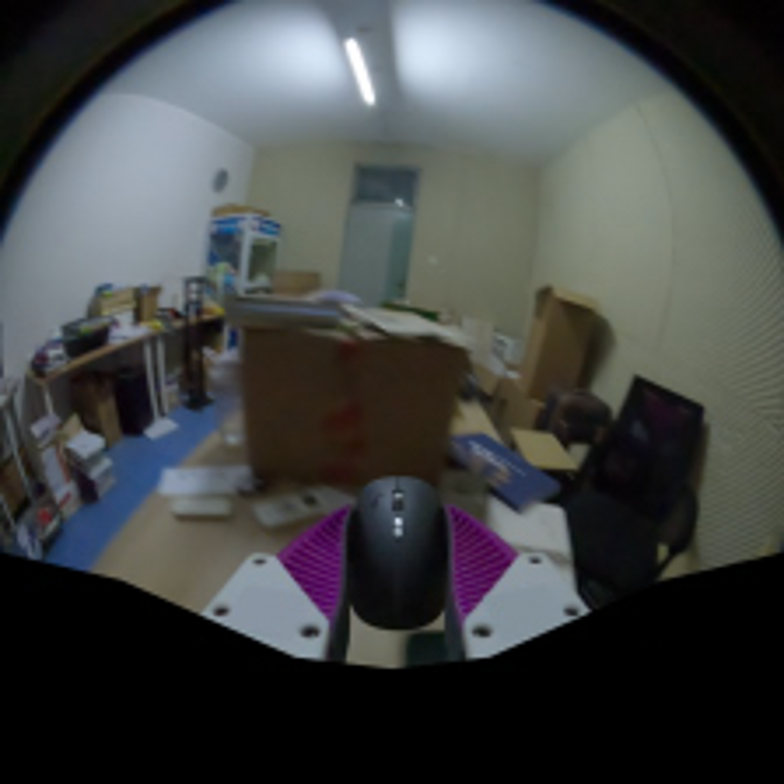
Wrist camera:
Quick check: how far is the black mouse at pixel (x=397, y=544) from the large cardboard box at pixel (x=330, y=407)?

17.0 inches

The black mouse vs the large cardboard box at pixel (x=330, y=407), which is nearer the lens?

the black mouse

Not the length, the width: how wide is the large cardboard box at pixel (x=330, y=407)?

15.2 inches

